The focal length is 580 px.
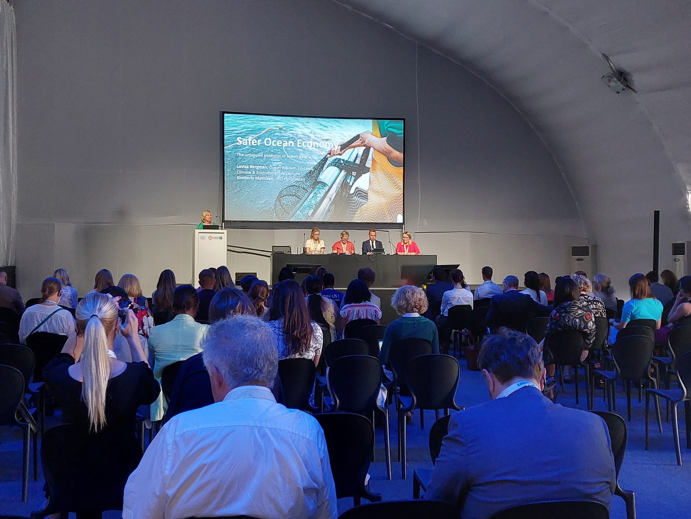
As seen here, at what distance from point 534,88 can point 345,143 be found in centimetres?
440

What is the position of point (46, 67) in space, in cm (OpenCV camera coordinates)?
(-591, -379, 1152)

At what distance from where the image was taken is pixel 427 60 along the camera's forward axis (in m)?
13.4

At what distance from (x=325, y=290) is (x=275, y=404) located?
15.8 ft

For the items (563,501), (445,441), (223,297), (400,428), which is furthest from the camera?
(400,428)

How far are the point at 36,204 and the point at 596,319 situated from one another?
1050 cm

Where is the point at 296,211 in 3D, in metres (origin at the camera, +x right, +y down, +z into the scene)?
(-1.03, -1.02, 12.34)

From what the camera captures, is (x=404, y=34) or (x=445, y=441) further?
(x=404, y=34)

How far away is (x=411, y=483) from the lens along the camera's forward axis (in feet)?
11.8

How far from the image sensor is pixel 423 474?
7.73 ft

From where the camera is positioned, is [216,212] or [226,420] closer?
[226,420]

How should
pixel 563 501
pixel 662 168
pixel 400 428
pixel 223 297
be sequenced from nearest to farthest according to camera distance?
pixel 563 501, pixel 223 297, pixel 400 428, pixel 662 168

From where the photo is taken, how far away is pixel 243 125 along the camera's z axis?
474 inches

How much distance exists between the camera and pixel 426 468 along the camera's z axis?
364cm

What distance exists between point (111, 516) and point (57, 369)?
105 centimetres

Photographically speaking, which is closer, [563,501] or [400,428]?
[563,501]

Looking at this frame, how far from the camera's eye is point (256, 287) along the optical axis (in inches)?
193

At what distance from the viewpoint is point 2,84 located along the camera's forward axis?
35.1 feet

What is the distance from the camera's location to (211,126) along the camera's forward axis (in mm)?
12219

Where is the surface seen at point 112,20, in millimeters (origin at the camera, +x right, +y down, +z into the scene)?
(-4699, -4822, 11758)

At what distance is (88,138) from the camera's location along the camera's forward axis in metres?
11.7

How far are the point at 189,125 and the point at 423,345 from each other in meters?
9.33

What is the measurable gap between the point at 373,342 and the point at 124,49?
958 cm
